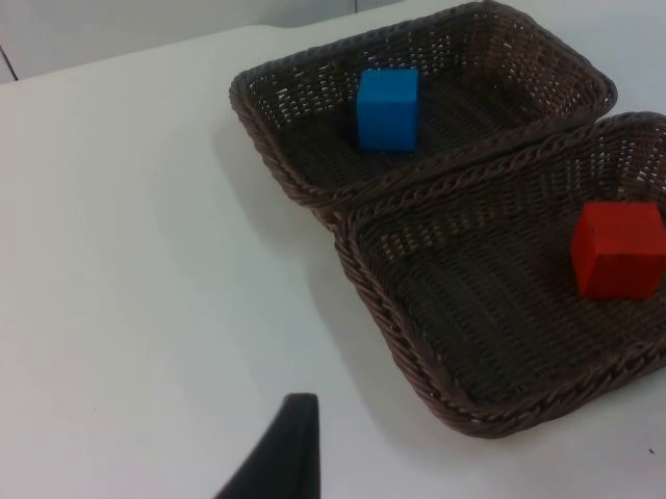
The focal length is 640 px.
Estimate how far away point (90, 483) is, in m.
0.41
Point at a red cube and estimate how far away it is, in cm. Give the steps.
Position in the image: (619, 248)
Endpoints: (618, 202), (618, 298)
Size in pixels = 298 - 202 = 96 px
Physical size: about 6.9 cm
Distance from the camera = focal length * physical size / size in pixels = 640 * 6.9 / 96 = 46.0 cm
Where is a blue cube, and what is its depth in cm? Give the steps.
Position in the image: (387, 109)
Endpoints: (387, 69), (387, 151)
Size in pixels = 151 - 69 = 82 px
Physical size: about 7.0 cm
Distance from the camera = focal length * physical size / size in pixels = 640 * 7.0 / 82 = 54.6 cm
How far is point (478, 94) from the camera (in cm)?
61.8
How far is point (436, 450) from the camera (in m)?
0.41
